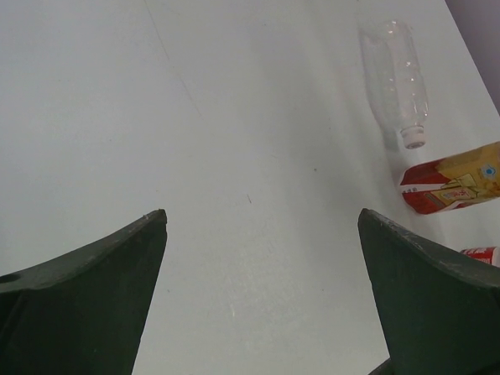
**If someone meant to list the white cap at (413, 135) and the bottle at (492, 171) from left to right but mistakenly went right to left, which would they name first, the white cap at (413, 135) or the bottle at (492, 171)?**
the bottle

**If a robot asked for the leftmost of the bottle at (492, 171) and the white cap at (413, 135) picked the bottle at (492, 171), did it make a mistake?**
yes

